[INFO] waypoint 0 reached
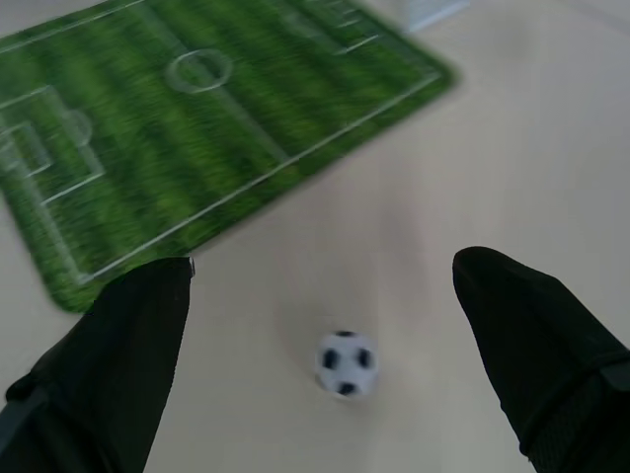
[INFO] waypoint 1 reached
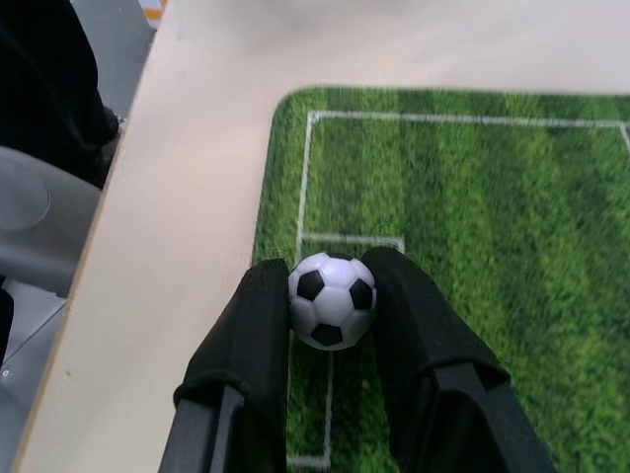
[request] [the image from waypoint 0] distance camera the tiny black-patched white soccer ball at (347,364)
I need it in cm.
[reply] 13.8
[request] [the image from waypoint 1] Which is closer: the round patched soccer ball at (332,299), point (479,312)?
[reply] round patched soccer ball at (332,299)
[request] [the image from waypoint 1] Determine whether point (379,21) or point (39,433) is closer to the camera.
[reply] point (39,433)
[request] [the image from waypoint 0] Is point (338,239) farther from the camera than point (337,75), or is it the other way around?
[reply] point (337,75)
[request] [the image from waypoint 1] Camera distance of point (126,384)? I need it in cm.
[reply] 10.1
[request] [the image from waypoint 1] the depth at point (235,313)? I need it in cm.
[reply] 7.0
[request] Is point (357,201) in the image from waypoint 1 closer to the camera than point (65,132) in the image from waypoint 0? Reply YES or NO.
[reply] YES
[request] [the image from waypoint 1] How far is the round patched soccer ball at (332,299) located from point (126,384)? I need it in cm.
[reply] 6.3
